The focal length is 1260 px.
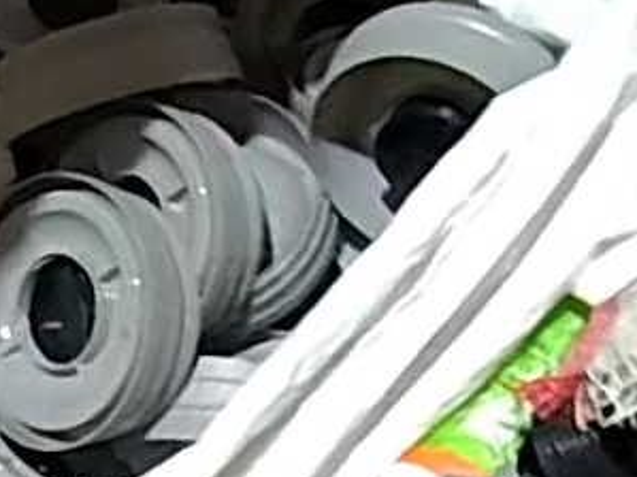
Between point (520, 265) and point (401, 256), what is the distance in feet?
0.27

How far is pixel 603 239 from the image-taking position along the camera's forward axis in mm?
690

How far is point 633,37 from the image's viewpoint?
700 mm

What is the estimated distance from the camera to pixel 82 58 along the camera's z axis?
770mm

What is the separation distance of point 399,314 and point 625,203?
0.463ft

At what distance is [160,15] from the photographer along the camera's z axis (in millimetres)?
776

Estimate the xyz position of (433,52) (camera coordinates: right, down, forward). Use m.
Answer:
(0.067, -0.109, 0.748)

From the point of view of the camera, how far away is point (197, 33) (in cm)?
79.0

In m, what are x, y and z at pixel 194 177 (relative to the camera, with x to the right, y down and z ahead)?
(-0.078, -0.038, 0.795)

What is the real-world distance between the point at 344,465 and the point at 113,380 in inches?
6.01

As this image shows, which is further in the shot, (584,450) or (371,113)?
(371,113)

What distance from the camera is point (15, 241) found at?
77.1 cm

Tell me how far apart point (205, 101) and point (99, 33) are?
10.0 centimetres

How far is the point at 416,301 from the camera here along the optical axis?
647 mm

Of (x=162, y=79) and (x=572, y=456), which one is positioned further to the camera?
(x=162, y=79)

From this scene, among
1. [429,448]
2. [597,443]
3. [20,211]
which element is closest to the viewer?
[597,443]

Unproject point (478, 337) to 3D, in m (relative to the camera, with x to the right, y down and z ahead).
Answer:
(0.085, 0.053, 0.686)

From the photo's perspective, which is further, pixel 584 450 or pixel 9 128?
pixel 9 128

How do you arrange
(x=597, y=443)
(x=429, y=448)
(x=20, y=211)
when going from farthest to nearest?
(x=20, y=211) > (x=429, y=448) > (x=597, y=443)

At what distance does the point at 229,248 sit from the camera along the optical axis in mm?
787

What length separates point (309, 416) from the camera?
647mm

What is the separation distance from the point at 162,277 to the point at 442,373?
174 millimetres

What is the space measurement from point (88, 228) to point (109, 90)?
8.9 cm
